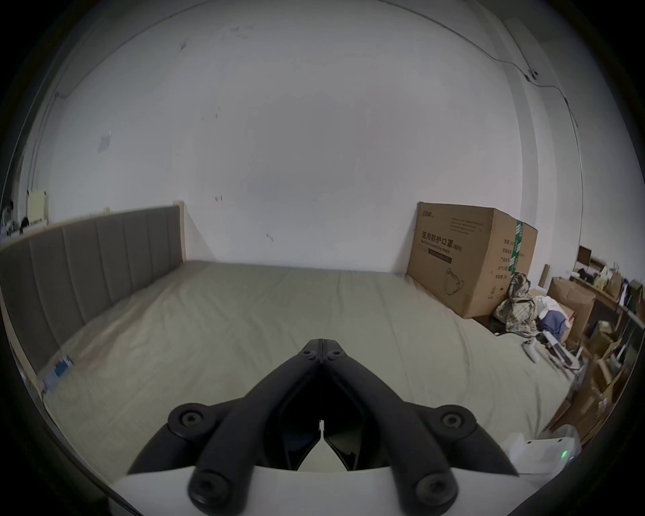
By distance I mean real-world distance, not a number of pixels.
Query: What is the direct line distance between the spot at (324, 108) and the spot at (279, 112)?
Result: ~27.0 cm
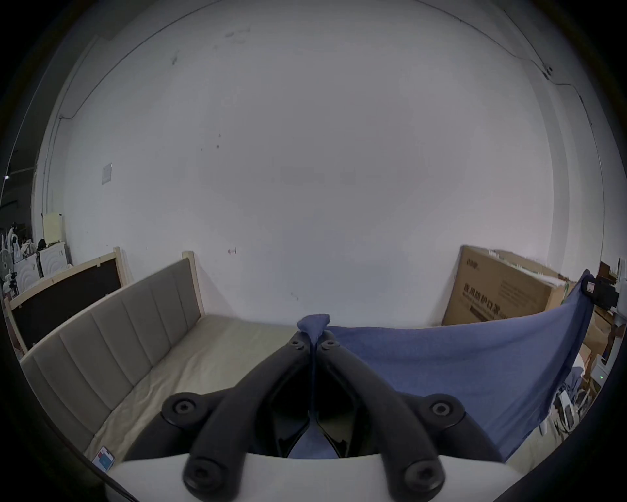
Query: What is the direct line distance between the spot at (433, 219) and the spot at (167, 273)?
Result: ~134.1 cm
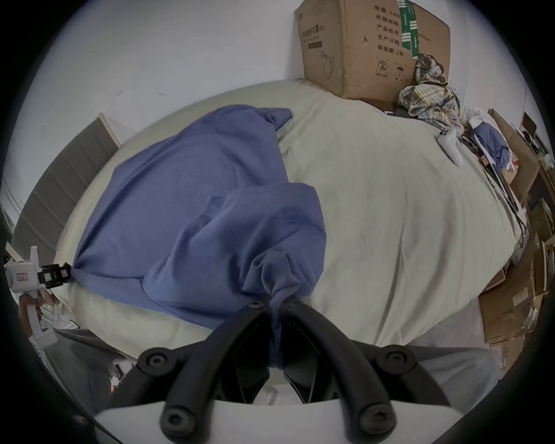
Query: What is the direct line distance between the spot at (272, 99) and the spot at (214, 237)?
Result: ~43.7 cm
